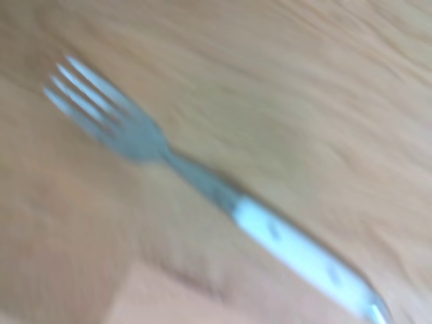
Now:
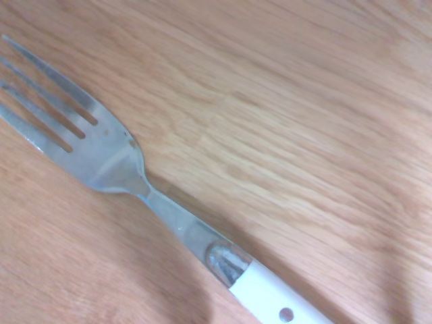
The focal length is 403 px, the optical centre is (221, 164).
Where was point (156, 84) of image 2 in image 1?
[176, 101]
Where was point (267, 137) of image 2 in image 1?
[255, 133]
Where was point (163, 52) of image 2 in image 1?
[179, 79]
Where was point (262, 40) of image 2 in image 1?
[247, 68]
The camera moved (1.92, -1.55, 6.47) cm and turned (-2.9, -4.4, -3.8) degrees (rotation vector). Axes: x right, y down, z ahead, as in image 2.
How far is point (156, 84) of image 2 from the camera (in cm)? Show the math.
Match in image 1: (176, 101)
Lens distortion: small
Corrected for the turn = (176, 101) rotated by (2.9, 4.4, 3.8) degrees = (212, 78)
Shift in x = 212 − 156 = 56 px
Pixels from centre = 212 − 221 = -9 px
Depth = (focal length × move right − pixels from centre × move ahead) / shift = (403 × 1.92 − (-9) × 6.47) / 56 = (773.76 − (-58.23)) / 56 = 831.99 / 56 = 14.9 cm
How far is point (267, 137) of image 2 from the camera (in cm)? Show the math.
Match in image 1: (255, 133)
Lens distortion: small
Corrected for the turn = (255, 133) rotated by (2.9, 4.4, 3.8) degrees = (289, 115)
Shift in x = 289 − 267 = 22 px
Pixels from centre = 289 − 221 = 68 px
Depth = (focal length × move right − pixels from centre × move ahead) / shift = (403 × 1.92 − 68 × 6.47) / 22 = (773.76 − 439.96) / 22 = 333.8 / 22 = 15.2 cm
